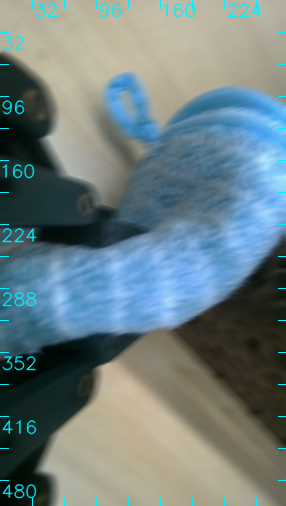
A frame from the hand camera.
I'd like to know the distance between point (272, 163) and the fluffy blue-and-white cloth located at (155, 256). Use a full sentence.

The fluffy blue-and-white cloth located at (155, 256) lies at a distance from point (272, 163) of about 4.6 cm.

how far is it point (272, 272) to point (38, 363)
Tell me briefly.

Between point (272, 272) and point (38, 363), the distance is 7.1 cm.

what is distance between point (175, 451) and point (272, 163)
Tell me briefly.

The distance of point (175, 451) from point (272, 163) is about 18.2 cm.

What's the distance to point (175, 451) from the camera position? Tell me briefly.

The depth of point (175, 451) is 16.8 cm.

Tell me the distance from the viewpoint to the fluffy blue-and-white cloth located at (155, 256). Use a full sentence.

The range from the camera to the fluffy blue-and-white cloth located at (155, 256) is 7.2 cm.

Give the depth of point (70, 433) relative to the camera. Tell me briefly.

The camera is separated from point (70, 433) by 14.0 cm.

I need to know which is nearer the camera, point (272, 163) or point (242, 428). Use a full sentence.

Between point (242, 428) and point (272, 163), the nearer to the camera turns out to be point (272, 163).

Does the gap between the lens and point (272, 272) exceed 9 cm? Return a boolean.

false

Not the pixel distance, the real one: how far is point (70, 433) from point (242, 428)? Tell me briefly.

As the crow flies, point (70, 433) to point (242, 428) is 13.1 cm.

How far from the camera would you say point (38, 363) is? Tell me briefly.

Looking through the camera, point (38, 363) is about 7.1 cm away.

